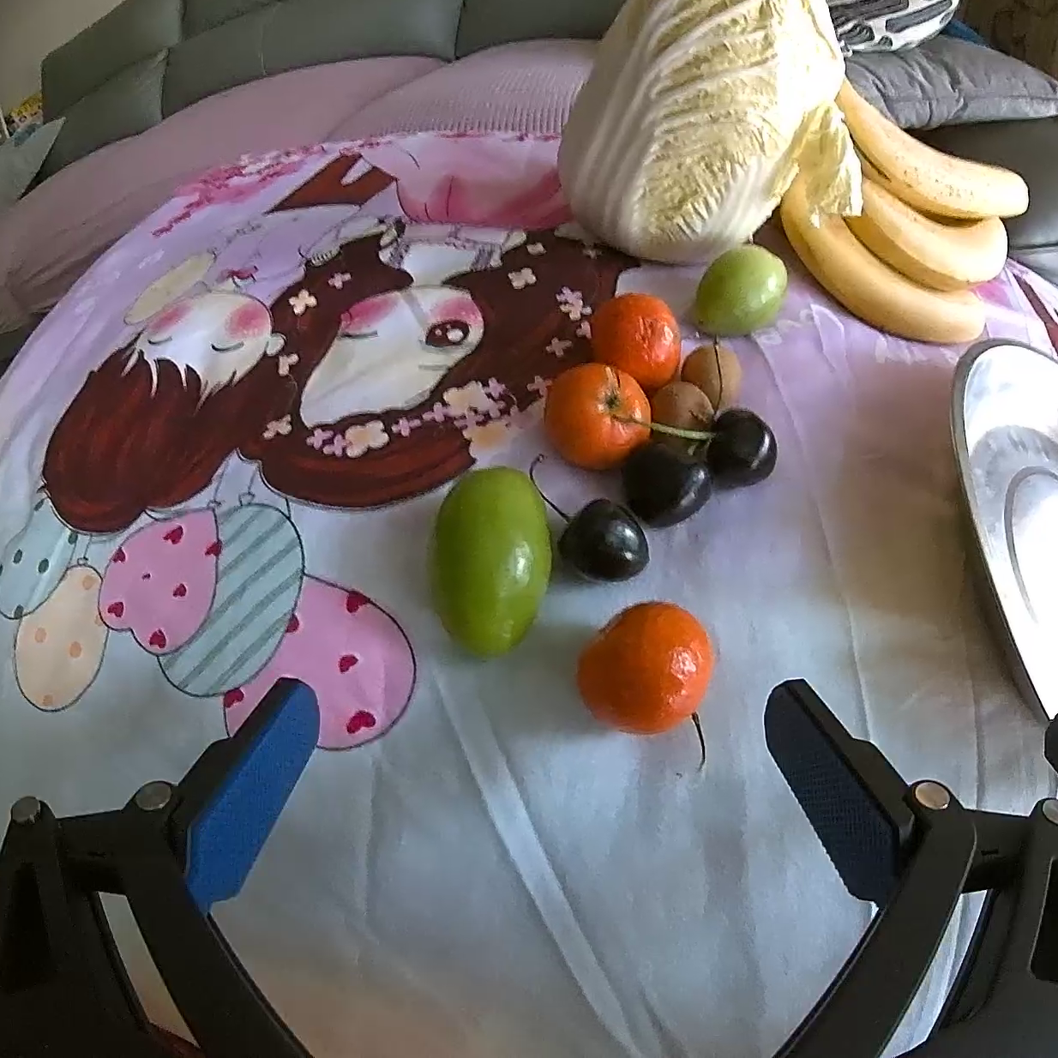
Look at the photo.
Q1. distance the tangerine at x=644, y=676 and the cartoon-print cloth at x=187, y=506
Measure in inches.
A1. Around 7.2 in, point to point.

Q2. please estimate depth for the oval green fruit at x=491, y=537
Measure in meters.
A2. That's 0.142 m.

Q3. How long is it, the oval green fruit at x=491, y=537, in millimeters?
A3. I make the oval green fruit at x=491, y=537 about 54 mm.

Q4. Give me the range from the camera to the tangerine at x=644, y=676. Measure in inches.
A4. Depth: 5.0 in.

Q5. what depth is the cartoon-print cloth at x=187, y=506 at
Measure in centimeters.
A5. Depth: 18.0 cm.

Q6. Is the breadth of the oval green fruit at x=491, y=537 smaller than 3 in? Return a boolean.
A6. true

